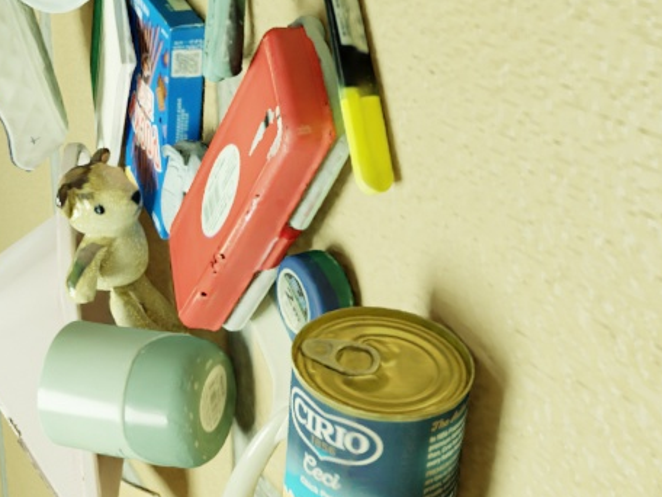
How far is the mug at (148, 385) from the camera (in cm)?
86.0
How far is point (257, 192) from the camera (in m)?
0.682
